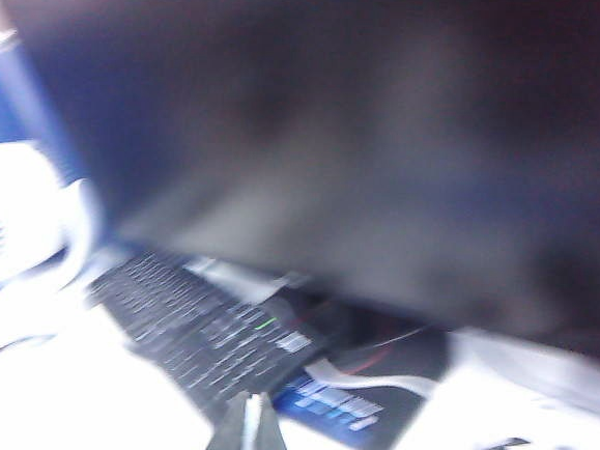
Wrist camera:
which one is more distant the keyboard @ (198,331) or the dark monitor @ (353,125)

The keyboard.

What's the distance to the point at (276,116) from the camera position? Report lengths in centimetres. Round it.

Approx. 37 cm.

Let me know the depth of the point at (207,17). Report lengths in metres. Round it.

Approx. 0.35 m.

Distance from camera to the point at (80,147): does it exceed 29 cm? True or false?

True.

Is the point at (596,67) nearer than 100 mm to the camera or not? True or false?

False.

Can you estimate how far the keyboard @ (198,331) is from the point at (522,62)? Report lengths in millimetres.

Approx. 493 mm.

